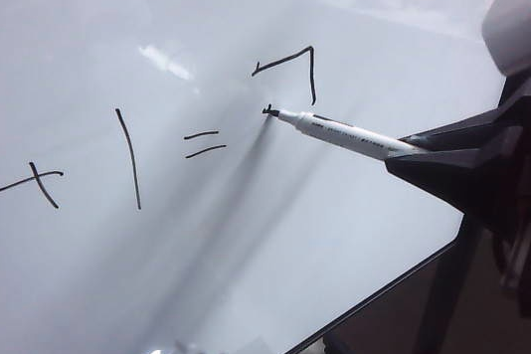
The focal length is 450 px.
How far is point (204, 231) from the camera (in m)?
0.338
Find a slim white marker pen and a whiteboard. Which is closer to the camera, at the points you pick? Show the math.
Slim white marker pen: at (349, 136), depth ≈ 28.9 cm
Whiteboard: at (259, 236), depth ≈ 38.1 cm
Compare the depths: 28.9 < 38.1
Closer to the camera: slim white marker pen
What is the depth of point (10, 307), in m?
0.273
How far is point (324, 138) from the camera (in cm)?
30.0
